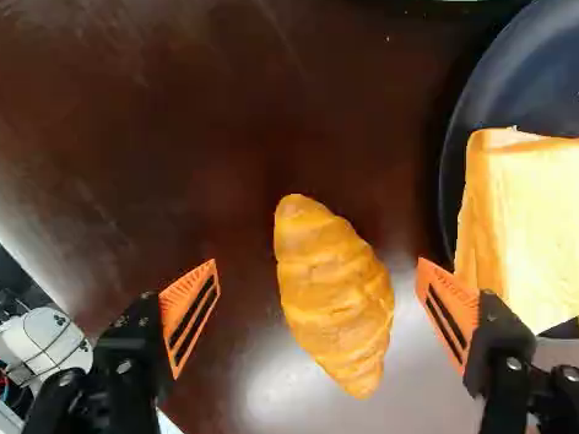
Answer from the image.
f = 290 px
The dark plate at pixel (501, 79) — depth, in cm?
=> 17.7 centimetres.
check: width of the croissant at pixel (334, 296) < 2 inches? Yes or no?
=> No.
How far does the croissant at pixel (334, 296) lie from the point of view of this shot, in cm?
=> 15.8 centimetres.
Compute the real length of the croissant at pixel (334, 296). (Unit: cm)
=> 12.0 centimetres.
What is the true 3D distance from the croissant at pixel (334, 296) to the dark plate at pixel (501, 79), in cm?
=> 16.4 centimetres.
